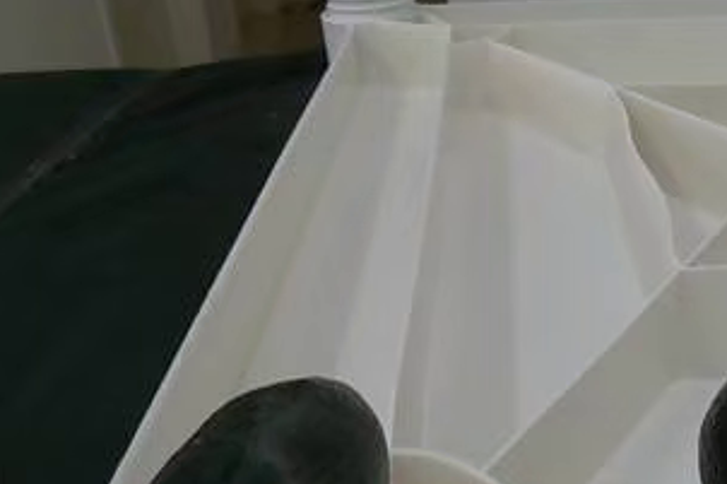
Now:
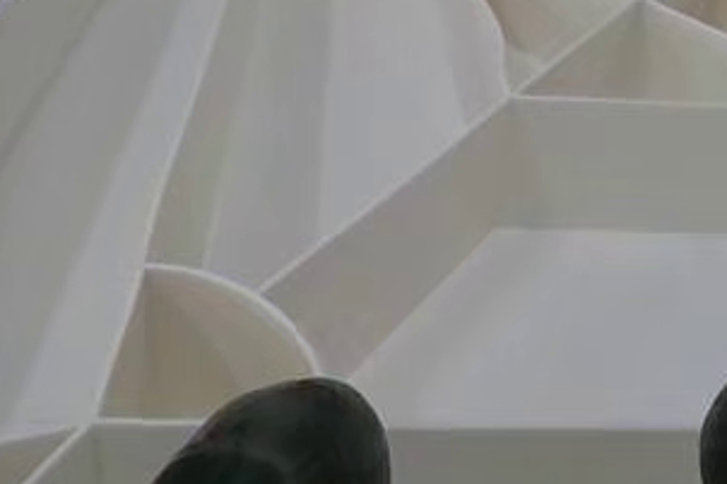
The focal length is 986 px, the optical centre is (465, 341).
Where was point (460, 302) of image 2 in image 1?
[647, 456]
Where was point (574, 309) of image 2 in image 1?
out of view
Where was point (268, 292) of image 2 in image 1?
[491, 470]
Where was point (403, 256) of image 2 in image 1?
[595, 421]
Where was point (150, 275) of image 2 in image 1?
[399, 462]
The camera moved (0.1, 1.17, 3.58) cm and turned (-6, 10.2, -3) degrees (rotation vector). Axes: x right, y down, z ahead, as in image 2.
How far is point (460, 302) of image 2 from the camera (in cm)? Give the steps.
Match in image 1: (647, 456)
Lens distortion: small
With the camera's turn undone = (647, 456) rotated by (6, -10.2, 3) degrees = (465, 356)
Disparity in y = 356 - 302 = 54 px
Pixels from centre = 356 - 341 = 15 px
Depth = (focal length * move down - pixels from centre * move ahead) / disparity = (986 * 1.17 - 15 * 3.58) / 54 = (1153.62 - 53.7) / 54 = 1099.92 / 54 = 20.4 cm
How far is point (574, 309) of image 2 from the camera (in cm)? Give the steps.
Match in image 1: out of view, so can't triangulate
Depth by eye ≈ 21.1 cm
